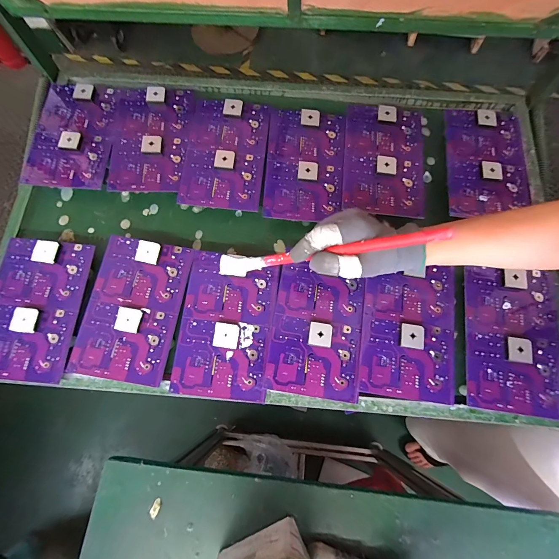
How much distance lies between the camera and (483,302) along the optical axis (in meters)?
0.43

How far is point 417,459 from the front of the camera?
3.518ft

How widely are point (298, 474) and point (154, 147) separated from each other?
0.99 m

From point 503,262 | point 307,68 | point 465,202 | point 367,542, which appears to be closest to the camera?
point 503,262

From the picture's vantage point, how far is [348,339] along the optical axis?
422 millimetres

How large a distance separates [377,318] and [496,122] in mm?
383

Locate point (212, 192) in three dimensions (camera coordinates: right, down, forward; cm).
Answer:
(-10.5, -13.6, 47.9)

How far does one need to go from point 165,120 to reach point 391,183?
387mm

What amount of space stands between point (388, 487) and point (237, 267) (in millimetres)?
1051

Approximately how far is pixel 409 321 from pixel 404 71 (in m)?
1.77

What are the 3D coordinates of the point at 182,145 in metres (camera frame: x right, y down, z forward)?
(-0.160, -0.222, 0.505)

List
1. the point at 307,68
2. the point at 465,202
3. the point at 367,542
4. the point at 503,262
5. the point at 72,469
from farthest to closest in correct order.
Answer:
1. the point at 307,68
2. the point at 72,469
3. the point at 465,202
4. the point at 367,542
5. the point at 503,262

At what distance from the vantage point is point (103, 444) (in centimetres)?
119.2

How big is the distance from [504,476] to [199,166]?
76.0 centimetres

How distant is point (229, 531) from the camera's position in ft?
1.37

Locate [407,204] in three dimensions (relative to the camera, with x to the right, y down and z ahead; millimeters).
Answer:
(198, -116, 471)

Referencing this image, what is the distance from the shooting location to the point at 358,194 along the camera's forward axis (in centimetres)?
47.4

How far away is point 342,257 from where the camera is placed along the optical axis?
13.53 inches

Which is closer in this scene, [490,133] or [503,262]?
[503,262]

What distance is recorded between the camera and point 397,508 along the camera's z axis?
416 mm

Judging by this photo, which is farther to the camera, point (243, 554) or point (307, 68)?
point (307, 68)

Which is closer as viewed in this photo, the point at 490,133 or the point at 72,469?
the point at 490,133

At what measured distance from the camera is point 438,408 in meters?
0.41
